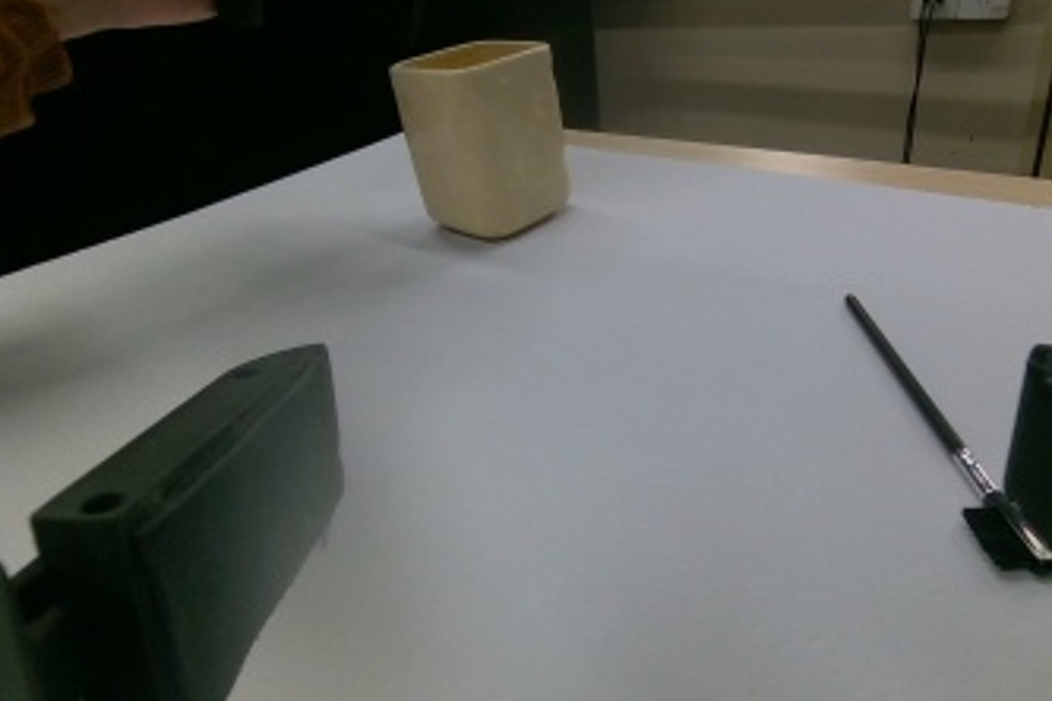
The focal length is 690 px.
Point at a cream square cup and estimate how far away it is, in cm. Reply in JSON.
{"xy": [478, 93], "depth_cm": 39.7}
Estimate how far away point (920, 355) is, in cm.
29.0
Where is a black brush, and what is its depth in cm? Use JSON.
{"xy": [1015, 547], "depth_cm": 20.0}
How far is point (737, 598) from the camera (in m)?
0.201
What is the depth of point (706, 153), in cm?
60.8
